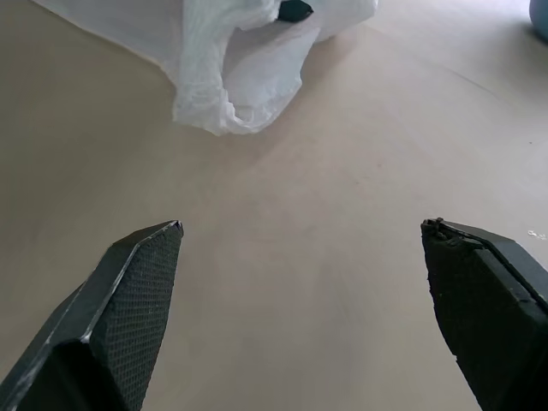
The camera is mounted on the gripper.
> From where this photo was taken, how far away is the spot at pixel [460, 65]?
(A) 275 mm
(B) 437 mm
(A)
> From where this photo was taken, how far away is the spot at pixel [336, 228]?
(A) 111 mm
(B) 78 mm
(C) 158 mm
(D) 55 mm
(C)
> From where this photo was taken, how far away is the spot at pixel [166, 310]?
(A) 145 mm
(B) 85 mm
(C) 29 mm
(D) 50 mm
(B)
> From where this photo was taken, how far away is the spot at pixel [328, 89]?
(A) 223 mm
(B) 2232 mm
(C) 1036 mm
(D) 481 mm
(A)
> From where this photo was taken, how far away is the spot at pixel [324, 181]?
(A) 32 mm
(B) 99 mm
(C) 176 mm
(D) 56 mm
(C)
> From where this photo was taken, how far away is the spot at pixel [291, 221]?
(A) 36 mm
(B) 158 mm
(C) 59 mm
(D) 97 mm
(B)
